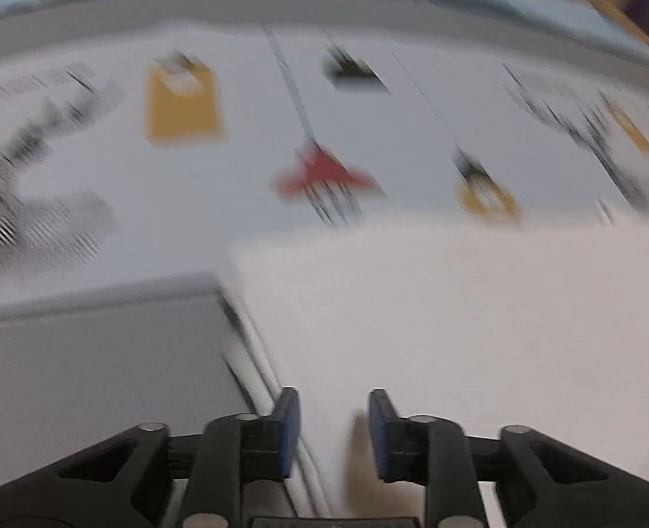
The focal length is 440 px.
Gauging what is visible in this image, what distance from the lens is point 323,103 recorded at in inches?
13.76

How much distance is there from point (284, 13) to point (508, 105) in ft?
0.90

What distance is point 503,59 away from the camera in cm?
49.6

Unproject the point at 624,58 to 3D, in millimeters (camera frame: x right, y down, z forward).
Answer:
(661, -474, 721)

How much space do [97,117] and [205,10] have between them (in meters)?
0.22

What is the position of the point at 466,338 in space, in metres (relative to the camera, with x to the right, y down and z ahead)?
(0.082, 0.042, 0.240)

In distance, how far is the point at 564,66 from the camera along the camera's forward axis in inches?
21.64

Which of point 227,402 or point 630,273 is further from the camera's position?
point 630,273

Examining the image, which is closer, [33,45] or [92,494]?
[92,494]

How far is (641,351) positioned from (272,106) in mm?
348

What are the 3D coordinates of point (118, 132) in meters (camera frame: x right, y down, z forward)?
(-0.154, -0.100, 0.291)

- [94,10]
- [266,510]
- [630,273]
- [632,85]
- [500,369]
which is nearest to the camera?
[266,510]

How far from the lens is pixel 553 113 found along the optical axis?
441mm

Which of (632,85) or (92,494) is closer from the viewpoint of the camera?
(92,494)

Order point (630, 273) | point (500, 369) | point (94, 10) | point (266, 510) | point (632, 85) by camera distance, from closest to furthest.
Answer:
1. point (266, 510)
2. point (500, 369)
3. point (630, 273)
4. point (94, 10)
5. point (632, 85)

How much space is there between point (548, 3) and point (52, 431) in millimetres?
1054

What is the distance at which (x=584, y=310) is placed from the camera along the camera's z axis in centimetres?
26.9

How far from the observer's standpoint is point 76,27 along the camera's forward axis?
380 mm

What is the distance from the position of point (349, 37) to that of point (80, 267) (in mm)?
368

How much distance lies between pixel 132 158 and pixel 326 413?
0.21 meters

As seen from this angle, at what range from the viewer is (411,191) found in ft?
1.01

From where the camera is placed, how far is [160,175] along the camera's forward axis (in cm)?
27.3

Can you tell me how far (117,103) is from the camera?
31.0 cm
